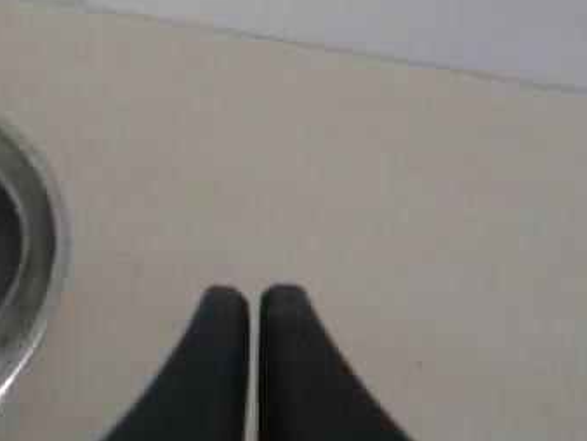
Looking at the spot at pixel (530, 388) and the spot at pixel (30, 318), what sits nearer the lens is the spot at pixel (30, 318).
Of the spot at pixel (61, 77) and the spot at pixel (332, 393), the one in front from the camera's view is the spot at pixel (332, 393).
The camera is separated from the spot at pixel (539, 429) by 40.5 centimetres.
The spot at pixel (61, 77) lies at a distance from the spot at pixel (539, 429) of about 34.3 centimetres.
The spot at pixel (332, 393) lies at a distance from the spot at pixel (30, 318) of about 27.2 centimetres.
